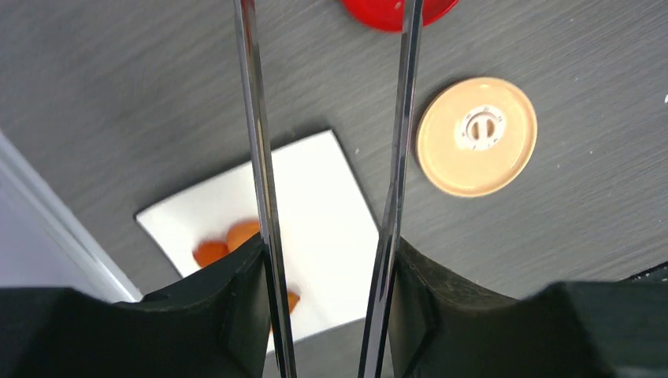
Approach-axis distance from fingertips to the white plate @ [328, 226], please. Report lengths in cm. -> For the fingertips to be even with the white plate @ [328, 226], the arm must advance 11.6 cm.
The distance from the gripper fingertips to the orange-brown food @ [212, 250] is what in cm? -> Right now, the orange-brown food @ [212, 250] is 23.5 cm from the gripper tips.
